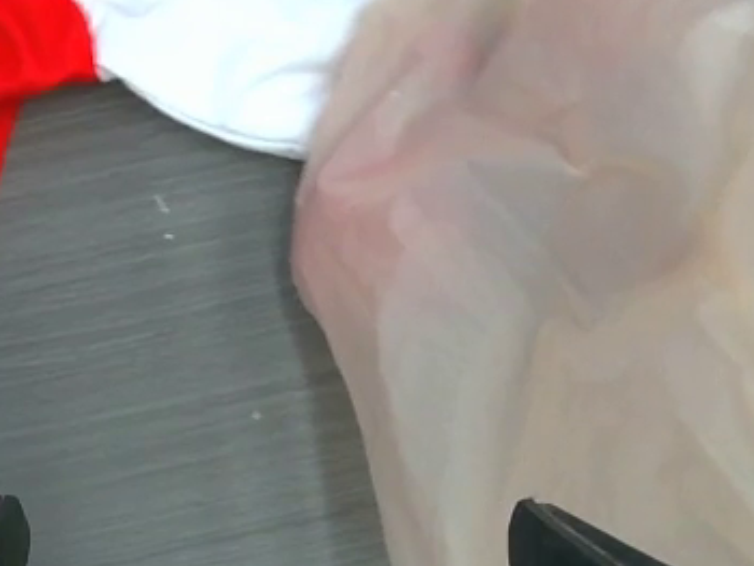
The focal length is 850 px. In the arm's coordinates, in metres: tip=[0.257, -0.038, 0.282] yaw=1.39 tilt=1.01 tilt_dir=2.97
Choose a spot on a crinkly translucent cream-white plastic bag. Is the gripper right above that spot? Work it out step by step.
Crinkly translucent cream-white plastic bag: at (634, 244)
Spot straight below the gripper: (283, 516)
Offset right in the picture ≈ 0.105 m
Offset up in the picture ≈ 0.077 m
Picture right, in the arm's axes = (cos(yaw), sin(yaw)) = (cos(1.39), sin(1.39)) = (0.180, 0.984)
Picture up, in the arm's axes = (-sin(yaw), cos(yaw)) = (-0.984, 0.180)
Move = offset right * picture right + offset up * picture up = 0.105 * (0.180, 0.984) + 0.077 * (-0.984, 0.180) = (-0.057, 0.117) m
Target = tip + move = (0.257, -0.038) + (-0.057, 0.117) = (0.200, 0.079) m
Length of the move = sqrt((-0.057)^2 + 0.117^2) = 0.130 m
Lined up (within 0.02 m)? 0.130 >= 0.02, so no
